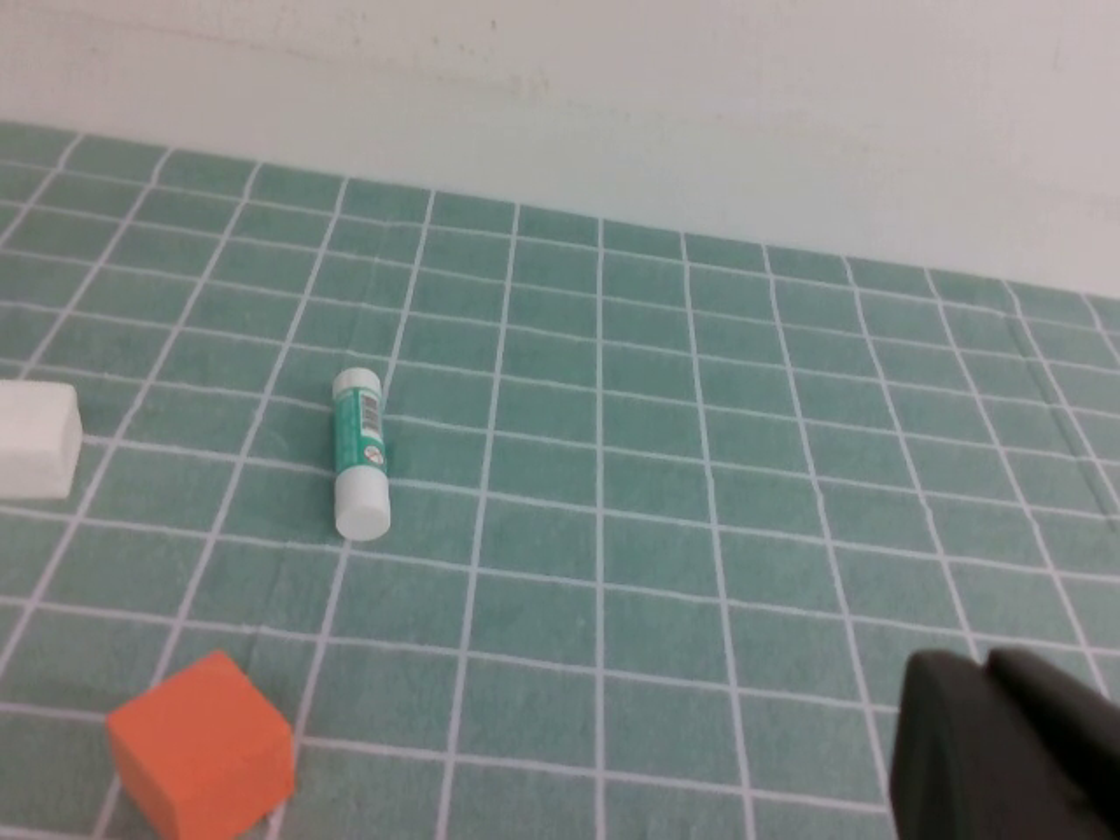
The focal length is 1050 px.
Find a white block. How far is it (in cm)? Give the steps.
Position in the image: (35, 438)
Edge pixels: (41, 382), (41, 499)
Span in pixels = 499 − 382 = 117 px
Actual span ≈ 4.4 cm
Depth = focal length × actual span ÷ span in pixels = 1050 × 4.4 ÷ 117 = 39.5 cm
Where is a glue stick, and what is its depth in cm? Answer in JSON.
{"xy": [359, 454], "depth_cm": 41.9}
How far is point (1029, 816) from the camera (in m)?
0.080
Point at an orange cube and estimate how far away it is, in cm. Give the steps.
Position in the image: (198, 749)
Edge pixels: (136, 801), (275, 708)
Span in pixels = √((275 − 136)² + (801 − 708)²) = 167 px
Actual span ≈ 4.7 cm
Depth = focal length × actual span ÷ span in pixels = 1050 × 4.7 ÷ 167 = 29.6 cm
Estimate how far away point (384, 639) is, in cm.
37.8
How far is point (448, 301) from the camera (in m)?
0.549
